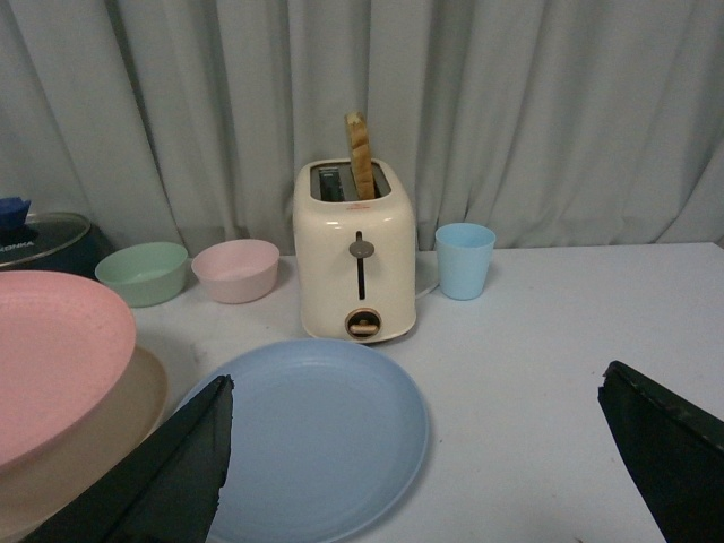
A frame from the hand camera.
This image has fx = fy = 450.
Q: What's the horizontal offset of the pink plate seen at <66, 327> from the tool tip in this view in centimetres? Digits only. Count right as positive.
A: -27.7
Q: Is the blue plate seen at <330, 429> positioned less than 21 cm from the arm's fingertips?
A: No
Q: tcp to the pink plate seen at <66, 327> along the approach axis, how far
Measure in centimetres. Digits only.
A: 25.0
